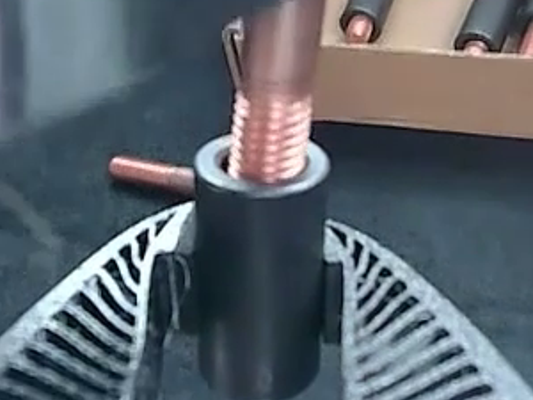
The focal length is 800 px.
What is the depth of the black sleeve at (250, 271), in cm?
11.9
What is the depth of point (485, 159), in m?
0.288
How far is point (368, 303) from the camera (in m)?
0.109
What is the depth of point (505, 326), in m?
0.240
